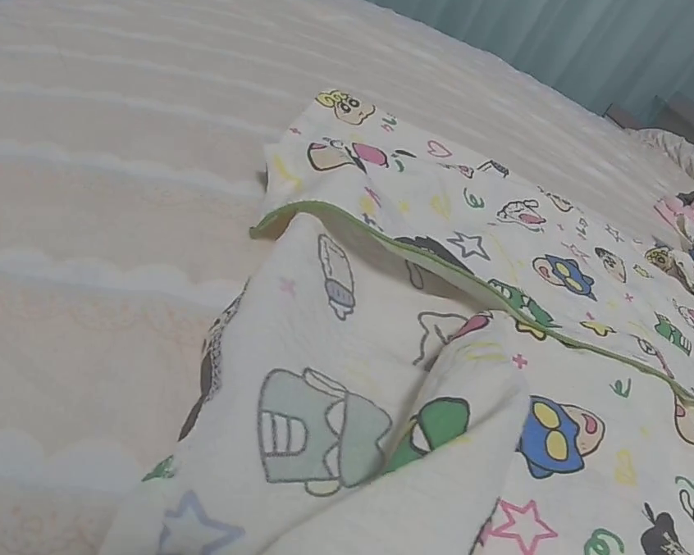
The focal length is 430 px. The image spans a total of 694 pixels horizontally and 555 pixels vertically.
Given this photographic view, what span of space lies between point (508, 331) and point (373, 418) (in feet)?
0.28

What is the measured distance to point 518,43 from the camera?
1377mm

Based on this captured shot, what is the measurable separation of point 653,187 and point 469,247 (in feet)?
2.38

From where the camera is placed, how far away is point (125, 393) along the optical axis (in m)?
0.13

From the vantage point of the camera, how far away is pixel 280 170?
8.46 inches

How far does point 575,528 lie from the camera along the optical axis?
12.9 centimetres

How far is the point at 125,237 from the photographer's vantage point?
0.18 metres

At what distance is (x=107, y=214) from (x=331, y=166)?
104mm

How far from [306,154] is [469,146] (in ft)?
0.80

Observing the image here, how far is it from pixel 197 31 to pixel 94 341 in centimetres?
39.1

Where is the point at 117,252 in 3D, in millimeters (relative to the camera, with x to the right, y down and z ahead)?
(-95, -13, 172)

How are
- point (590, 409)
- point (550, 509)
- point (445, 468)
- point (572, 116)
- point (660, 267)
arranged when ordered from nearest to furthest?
point (445, 468) < point (550, 509) < point (590, 409) < point (660, 267) < point (572, 116)

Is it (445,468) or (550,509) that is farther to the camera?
(550,509)

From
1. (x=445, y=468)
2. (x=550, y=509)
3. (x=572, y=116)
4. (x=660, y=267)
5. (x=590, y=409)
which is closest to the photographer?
(x=445, y=468)

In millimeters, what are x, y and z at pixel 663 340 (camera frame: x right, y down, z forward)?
(237, 40, 262)

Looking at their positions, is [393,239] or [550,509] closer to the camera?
[550,509]

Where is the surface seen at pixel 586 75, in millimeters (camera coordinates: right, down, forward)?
(891, -836, 1456)

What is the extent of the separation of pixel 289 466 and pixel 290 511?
0.01 m

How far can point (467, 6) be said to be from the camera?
4.266ft

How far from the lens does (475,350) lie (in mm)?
139

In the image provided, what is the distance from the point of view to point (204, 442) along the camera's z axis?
112 mm

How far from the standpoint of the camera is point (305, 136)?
0.29 m

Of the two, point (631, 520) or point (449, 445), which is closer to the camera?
point (449, 445)
